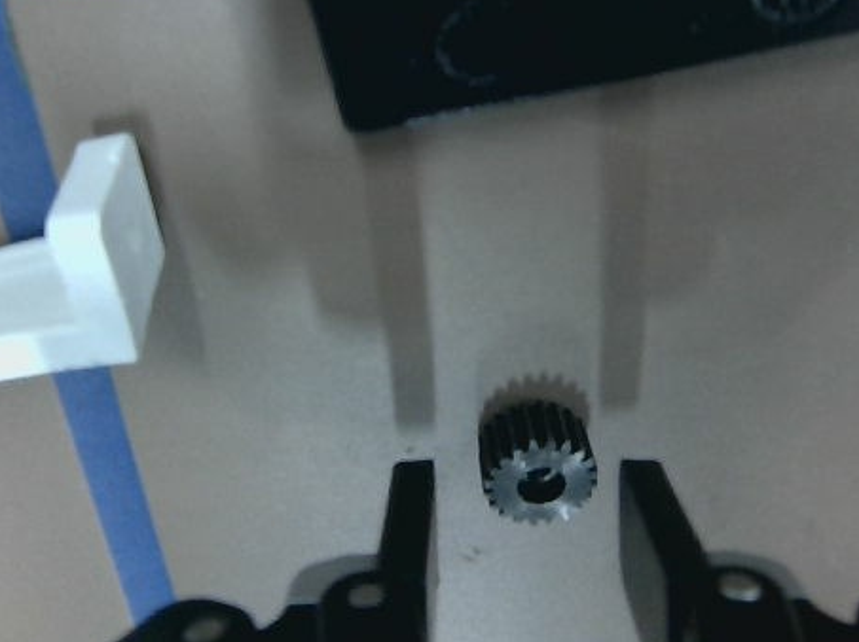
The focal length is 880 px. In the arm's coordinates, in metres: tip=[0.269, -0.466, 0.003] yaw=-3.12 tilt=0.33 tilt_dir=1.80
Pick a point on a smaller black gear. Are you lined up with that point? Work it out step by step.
Smaller black gear: at (535, 451)
Where the gripper would land: (526, 513)
Error right in the picture ≈ 0.001 m
Error up in the picture ≈ 0.013 m
Picture right, in the arm's axes = (cos(yaw), sin(yaw)) = (cos(-3.12), sin(-3.12)) = (-1.000, -0.022)
Picture up, in the arm's axes = (-sin(yaw), cos(yaw)) = (0.022, -1.000)
Move = error right × picture right + error up × picture up = 0.001 × (-1.000, -0.022) + 0.013 × (0.022, -1.000) = (-0.001, -0.013) m
New position = tip + move = (0.269, -0.466) + (-0.001, -0.013) = (0.268, -0.479) m
Distance to move = √((-0.001)² + (-0.013)²) = 0.013 m
Lined up (within 0.02 m)? 0.013 < 0.02, so yes
